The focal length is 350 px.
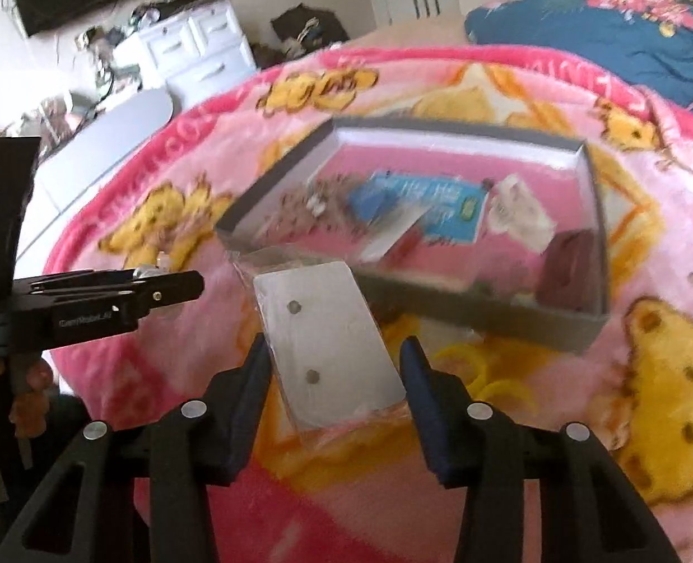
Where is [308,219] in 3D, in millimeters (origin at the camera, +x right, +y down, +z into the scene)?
(-32, -52, 286)

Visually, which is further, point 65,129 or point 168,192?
point 65,129

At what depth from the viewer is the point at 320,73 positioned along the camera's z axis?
599 mm

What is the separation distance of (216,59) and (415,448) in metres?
1.643

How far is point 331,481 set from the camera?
0.544 ft

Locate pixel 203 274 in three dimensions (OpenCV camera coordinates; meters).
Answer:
(-0.133, -0.005, 0.302)

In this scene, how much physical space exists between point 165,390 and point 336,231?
187 mm

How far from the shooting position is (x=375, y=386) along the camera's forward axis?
0.113 meters

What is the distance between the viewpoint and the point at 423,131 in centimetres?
35.8

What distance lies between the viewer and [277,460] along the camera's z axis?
17.9 centimetres

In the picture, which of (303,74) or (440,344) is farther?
(303,74)

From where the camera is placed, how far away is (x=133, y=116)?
98.0cm

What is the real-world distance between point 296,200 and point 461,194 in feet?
0.500

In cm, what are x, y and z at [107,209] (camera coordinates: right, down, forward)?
(-38.3, -11.0, 44.6)

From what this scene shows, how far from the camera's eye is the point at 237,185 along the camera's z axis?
402mm

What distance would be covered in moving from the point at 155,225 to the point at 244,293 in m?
0.205

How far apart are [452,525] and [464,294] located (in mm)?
128

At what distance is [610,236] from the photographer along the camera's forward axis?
230mm

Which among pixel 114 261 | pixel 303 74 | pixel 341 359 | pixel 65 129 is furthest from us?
pixel 65 129

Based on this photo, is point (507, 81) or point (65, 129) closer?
point (507, 81)

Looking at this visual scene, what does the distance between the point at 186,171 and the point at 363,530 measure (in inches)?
19.86

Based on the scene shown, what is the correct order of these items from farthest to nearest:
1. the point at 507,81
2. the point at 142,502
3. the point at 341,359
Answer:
the point at 507,81, the point at 142,502, the point at 341,359

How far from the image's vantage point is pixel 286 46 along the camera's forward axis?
1698 mm
